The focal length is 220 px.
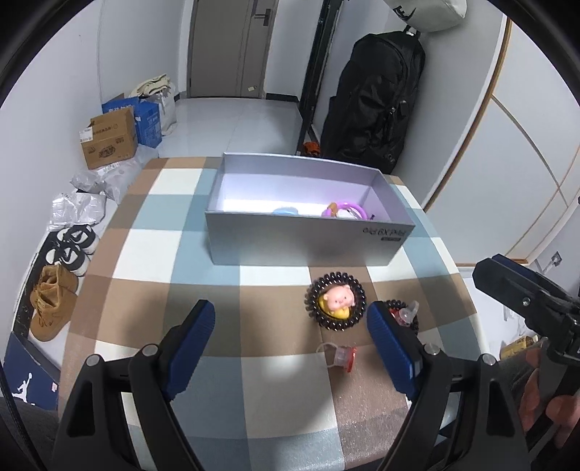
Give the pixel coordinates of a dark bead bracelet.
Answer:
(335,301)

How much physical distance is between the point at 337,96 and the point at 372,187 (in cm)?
43.3

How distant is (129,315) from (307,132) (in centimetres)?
151.0

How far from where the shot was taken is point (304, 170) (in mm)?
235

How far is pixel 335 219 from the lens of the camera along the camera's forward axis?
165 millimetres

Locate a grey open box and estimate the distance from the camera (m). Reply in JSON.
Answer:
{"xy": [308, 235], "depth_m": 0.176}

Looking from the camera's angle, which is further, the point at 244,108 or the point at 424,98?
the point at 244,108

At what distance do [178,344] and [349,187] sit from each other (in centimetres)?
24.4

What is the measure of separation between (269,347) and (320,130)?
4.342 ft

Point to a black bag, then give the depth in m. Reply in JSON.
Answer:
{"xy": [377, 97], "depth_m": 0.374}

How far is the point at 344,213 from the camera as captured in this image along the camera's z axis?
267mm

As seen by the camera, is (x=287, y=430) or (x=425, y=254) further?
(x=425, y=254)

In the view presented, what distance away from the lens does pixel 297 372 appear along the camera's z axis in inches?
5.70

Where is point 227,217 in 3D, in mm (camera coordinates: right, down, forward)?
(-44, -21, 153)

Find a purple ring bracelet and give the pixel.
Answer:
(344, 209)

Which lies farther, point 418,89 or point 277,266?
point 418,89

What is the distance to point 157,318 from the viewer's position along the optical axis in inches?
5.87

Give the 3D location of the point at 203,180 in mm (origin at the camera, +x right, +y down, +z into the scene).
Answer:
(-114, -88, 272)

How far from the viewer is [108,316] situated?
0.14 m

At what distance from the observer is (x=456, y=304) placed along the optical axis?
0.20 metres

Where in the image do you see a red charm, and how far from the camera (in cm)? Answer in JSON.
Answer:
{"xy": [341, 357], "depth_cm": 14.1}

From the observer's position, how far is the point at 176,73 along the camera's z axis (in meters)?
1.54
